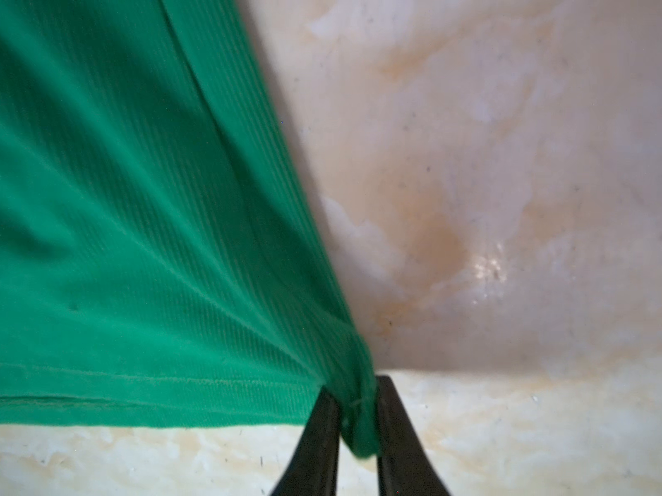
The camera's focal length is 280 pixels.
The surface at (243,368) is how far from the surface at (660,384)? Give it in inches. 5.7
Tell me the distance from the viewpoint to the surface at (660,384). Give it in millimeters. 82
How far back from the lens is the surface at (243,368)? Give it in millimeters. 113
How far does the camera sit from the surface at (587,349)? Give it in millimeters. 84
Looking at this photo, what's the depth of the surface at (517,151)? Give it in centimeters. 7.1
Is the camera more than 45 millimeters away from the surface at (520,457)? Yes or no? yes
